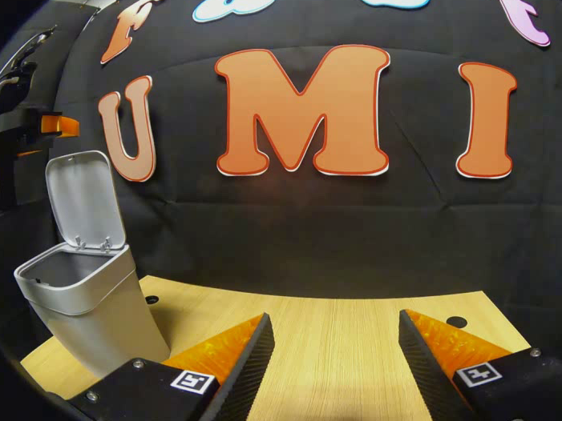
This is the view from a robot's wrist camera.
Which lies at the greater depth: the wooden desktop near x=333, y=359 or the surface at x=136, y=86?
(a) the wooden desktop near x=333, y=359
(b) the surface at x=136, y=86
b

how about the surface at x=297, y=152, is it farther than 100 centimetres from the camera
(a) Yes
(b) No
b

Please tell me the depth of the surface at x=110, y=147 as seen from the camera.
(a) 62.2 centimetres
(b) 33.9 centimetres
a

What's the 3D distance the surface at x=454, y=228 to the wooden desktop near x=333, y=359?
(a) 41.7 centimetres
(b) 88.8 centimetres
a

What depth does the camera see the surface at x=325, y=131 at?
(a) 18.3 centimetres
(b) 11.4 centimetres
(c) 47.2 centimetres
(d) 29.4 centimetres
c

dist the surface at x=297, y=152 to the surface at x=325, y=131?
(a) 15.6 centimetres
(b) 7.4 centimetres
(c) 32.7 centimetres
b

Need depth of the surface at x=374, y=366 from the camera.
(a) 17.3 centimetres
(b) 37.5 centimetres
b

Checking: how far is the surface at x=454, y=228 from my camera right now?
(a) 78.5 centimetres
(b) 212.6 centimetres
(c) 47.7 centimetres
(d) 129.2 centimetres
c

